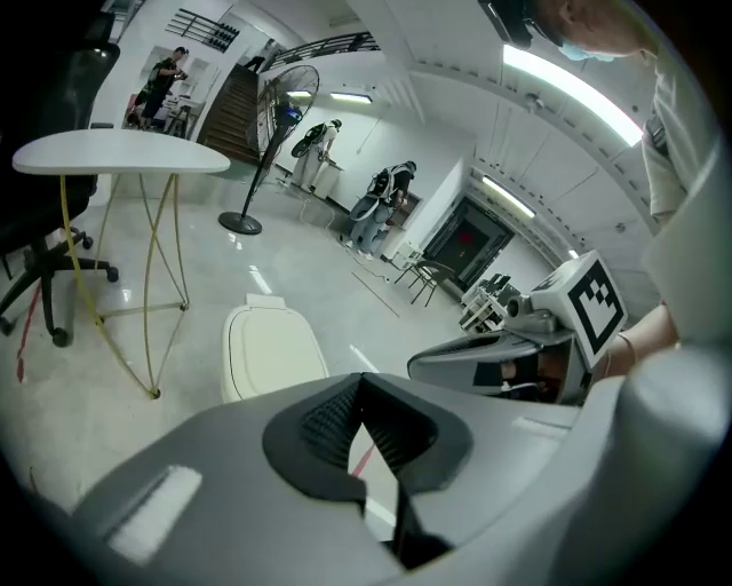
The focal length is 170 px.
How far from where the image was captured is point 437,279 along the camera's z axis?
2241mm

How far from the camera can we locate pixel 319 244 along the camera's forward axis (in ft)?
6.698

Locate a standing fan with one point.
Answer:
(281, 109)

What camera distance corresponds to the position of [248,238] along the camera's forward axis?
1.257m

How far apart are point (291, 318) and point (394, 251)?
2.941 meters

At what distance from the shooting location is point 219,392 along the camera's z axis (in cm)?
45.1

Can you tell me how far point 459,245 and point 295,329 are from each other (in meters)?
5.746

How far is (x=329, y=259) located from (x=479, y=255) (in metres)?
4.906

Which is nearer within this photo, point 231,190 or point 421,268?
point 231,190

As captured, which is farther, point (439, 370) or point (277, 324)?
point (277, 324)

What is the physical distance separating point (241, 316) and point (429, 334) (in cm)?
187.2

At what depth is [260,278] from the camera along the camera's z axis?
101.8 centimetres

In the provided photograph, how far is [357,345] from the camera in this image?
42.83 inches

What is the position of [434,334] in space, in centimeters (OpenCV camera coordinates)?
(83.8, 54.1, 191.2)

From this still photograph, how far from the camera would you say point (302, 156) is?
2648mm

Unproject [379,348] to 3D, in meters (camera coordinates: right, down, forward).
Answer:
(0.115, 0.421, 1.178)

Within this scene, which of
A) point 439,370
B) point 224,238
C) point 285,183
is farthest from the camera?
point 285,183

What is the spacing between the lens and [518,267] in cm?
377.8
